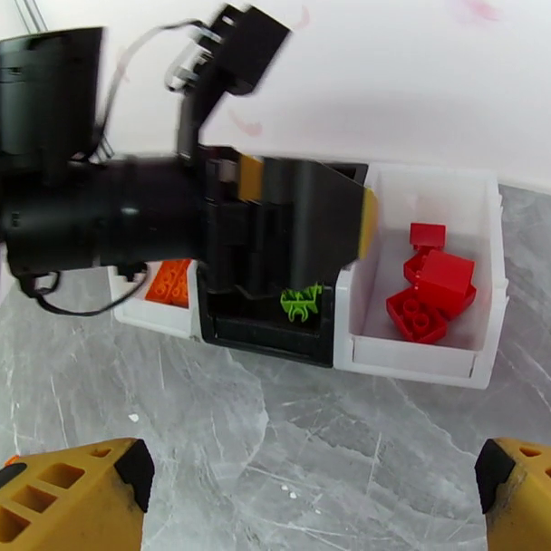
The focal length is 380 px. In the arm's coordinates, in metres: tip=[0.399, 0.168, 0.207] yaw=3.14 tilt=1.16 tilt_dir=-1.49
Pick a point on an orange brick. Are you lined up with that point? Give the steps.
Orange brick: pixel (168, 281)
Spot straight below the gripper: (367, 509)
Offset right in the image ≈ -0.198 m
Offset up in the image ≈ 0.235 m
Image right, in the arm's axes = (cos(yaw), sin(yaw)) = (cos(3.14), sin(3.14)) = (-1.000, 0.002)
Image up, in the arm's axes = (-sin(yaw), cos(yaw)) = (-0.002, -1.000)
Move = offset right × image right + offset up × image up = -0.198 × (-1.000, 0.002) + 0.235 × (-0.002, -1.000) = (0.198, -0.235) m
Target = tip + move = (0.399, 0.168) + (0.198, -0.235) = (0.597, -0.067) m
Length of the move = √(0.198² + (-0.235)²) = 0.307 m
Lined up (within 0.02 m)? 0.307 ≥ 0.02, so no
